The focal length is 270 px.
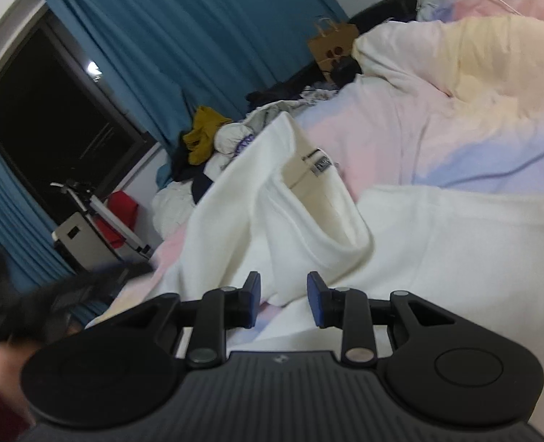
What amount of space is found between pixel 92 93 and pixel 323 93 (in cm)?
146.2

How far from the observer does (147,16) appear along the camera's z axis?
1076 mm

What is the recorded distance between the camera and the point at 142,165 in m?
1.473

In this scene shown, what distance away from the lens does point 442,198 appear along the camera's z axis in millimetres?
182

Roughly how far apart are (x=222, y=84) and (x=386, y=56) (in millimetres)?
1197

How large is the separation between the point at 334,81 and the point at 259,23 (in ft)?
2.794

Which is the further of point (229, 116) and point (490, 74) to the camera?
point (229, 116)

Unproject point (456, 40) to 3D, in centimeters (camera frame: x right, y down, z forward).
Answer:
(26.5, -26.2, 25.0)

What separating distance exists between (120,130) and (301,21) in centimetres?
136.9

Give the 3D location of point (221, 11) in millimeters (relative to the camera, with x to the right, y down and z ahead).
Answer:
(-311, -1228, 1200)

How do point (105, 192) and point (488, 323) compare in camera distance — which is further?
point (105, 192)

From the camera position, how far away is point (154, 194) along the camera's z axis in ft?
5.061

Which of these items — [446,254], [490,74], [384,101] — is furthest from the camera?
[384,101]

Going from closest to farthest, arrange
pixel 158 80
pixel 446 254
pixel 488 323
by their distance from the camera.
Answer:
pixel 488 323 < pixel 446 254 < pixel 158 80

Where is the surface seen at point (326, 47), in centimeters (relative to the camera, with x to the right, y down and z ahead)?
(28.8, -94.2, 121.4)

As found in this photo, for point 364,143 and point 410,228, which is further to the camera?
point 364,143

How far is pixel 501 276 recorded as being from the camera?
125mm

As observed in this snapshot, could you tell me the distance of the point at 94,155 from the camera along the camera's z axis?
58.26 inches

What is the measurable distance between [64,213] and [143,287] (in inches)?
62.83

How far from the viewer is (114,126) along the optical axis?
4.804 ft

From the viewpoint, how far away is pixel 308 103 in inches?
42.22

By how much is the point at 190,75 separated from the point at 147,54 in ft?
0.965

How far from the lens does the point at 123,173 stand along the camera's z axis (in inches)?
58.85
